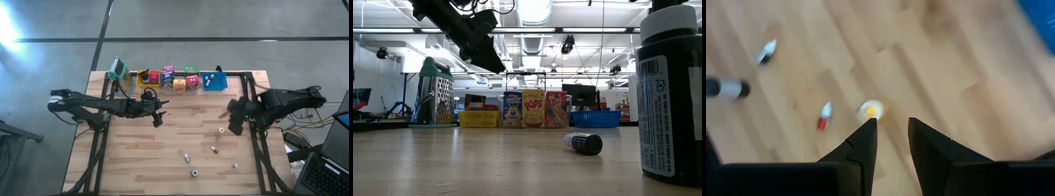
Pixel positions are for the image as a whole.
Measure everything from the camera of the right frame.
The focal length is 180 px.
The off-center distance of the red-capped bottle at (824, 115) from the gripper centerline is 0.107 meters left.
Horizontally, the yellow-capped bottle at (870, 110) is offset from the gripper to the left.
The depth of the red-capped bottle at (824, 115) is 0.306 meters.
The approach-axis offset between the TCP and the yellow-capped bottle at (870, 110) is 0.187 meters.
